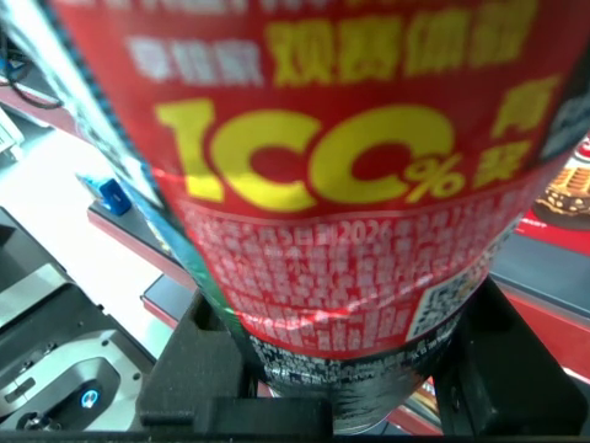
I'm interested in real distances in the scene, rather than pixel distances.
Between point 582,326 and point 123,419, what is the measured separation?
0.380 meters

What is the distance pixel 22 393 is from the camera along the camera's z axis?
1.284 feet

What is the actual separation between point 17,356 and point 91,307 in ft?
0.269

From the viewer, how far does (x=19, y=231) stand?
0.553 metres

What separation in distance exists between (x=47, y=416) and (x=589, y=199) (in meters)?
0.478

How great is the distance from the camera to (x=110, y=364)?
0.405 m

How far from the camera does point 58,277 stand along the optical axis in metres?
0.496

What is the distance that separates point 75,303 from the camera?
47.7 centimetres

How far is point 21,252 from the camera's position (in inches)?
20.79

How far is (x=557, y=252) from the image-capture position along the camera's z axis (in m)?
0.286

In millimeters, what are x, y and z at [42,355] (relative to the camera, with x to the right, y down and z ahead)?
(-263, 139, 424)

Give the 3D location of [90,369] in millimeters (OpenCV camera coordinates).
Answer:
(-203, 147, 403)

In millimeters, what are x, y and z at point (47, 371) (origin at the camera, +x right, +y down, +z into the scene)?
(-248, 149, 407)

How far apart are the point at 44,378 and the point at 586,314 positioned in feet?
1.543

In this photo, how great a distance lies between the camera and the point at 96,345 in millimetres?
424

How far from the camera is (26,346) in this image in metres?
0.437
